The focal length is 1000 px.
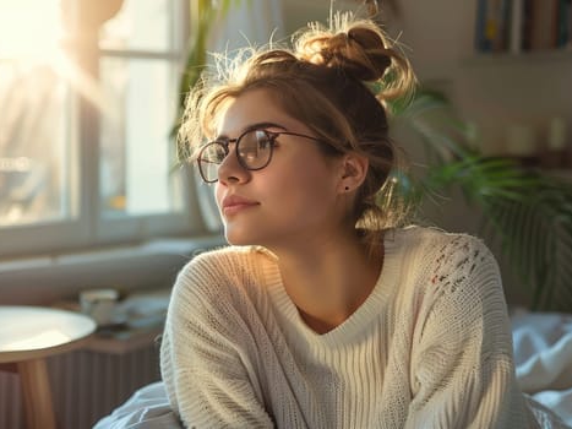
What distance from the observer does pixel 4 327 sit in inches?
80.9

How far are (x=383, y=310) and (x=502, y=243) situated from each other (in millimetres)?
1813

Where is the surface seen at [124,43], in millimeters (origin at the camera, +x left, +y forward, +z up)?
(488, 3016, 516)

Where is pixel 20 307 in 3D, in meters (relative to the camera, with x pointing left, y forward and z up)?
(0.62, 2.32, -0.22)

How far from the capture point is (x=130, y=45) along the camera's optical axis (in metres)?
3.04

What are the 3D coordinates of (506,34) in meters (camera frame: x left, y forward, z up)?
(-0.78, 3.60, 0.64)

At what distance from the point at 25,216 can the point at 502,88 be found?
6.26 ft

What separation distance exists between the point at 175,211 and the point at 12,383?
3.22 feet

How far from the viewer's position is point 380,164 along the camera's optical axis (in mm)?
1638

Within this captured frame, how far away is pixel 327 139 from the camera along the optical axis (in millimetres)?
1537

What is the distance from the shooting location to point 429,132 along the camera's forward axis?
3166mm

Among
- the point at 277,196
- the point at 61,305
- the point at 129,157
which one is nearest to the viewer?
the point at 277,196

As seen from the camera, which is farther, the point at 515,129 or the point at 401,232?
the point at 515,129

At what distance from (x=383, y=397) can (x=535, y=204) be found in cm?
184

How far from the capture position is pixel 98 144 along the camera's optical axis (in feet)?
9.64

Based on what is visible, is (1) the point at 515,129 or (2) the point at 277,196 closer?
(2) the point at 277,196

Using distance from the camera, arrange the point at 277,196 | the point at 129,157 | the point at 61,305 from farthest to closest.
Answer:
the point at 129,157 → the point at 61,305 → the point at 277,196

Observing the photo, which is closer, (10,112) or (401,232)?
(401,232)

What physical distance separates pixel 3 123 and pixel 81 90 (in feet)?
0.95

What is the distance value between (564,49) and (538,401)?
5.84 feet

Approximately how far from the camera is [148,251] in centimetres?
297

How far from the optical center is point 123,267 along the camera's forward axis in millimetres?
2864

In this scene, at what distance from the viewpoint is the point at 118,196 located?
306cm
